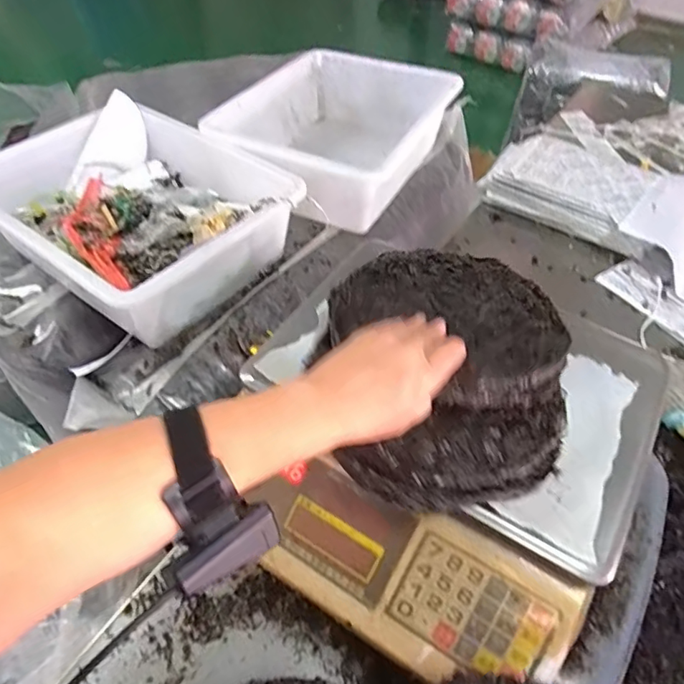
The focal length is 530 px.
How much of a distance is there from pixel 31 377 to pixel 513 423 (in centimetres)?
55.4

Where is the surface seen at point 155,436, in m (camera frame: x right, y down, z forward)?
(-0.105, 0.053, 0.299)

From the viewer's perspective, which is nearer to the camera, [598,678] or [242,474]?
[242,474]

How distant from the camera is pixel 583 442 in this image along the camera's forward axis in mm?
420

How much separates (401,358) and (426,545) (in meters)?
0.161

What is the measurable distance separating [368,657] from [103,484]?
409mm

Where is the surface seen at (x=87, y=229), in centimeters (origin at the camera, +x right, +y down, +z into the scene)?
(-31.7, -14.1, 66.2)

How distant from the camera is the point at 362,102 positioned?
94.4 cm

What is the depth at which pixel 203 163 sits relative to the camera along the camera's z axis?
749 millimetres

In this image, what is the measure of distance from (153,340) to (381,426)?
334mm

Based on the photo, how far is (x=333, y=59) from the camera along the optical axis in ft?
3.022

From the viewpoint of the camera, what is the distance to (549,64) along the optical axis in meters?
1.584

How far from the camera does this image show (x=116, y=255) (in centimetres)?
64.8

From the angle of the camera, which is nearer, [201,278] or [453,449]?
[453,449]

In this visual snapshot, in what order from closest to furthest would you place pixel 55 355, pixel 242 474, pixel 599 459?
pixel 242 474 < pixel 599 459 < pixel 55 355

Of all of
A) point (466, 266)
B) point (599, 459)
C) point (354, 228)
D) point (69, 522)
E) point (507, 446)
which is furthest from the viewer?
point (354, 228)

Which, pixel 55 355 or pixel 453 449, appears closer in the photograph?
pixel 453 449

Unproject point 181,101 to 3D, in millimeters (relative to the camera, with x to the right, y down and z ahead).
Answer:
(-466, -700, 1546)

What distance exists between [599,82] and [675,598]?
1467mm

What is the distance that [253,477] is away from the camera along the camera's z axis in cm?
32.0

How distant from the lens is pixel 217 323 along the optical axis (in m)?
0.628

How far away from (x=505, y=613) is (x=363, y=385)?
0.206 m

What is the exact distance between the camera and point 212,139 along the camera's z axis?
0.717 m
